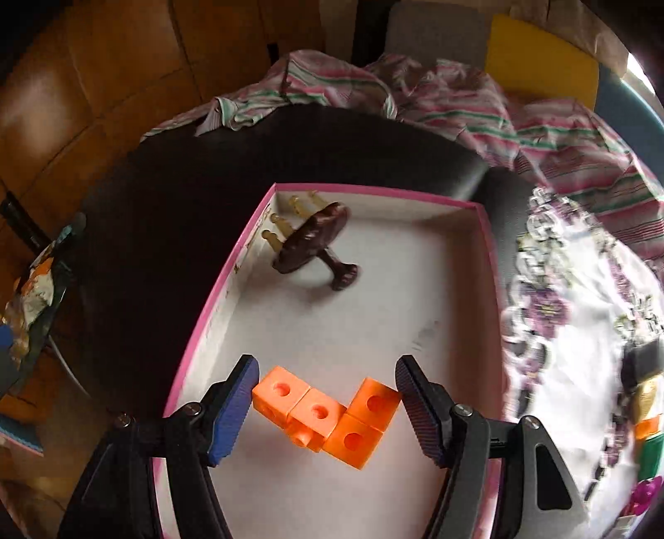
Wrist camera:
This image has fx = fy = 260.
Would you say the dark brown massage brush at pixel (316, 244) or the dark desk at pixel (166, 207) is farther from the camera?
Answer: The dark desk is the farther one.
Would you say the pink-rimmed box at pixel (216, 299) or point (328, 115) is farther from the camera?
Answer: Point (328, 115) is the farther one.
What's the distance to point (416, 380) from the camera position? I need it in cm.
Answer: Roughly 9.5 centimeters from the viewpoint.
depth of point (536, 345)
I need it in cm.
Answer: Its depth is about 14.7 centimeters.
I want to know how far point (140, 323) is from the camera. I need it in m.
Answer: Maybe 0.196 meters.
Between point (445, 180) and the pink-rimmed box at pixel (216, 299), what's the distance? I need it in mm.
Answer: About 272 millimeters apart.
